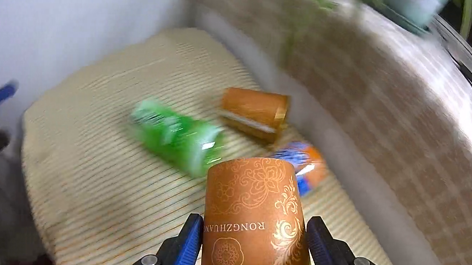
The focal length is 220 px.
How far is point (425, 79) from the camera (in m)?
0.15
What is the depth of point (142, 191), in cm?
25.1
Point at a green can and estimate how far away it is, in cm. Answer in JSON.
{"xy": [190, 143], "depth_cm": 22.7}
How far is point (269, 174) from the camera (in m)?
0.11
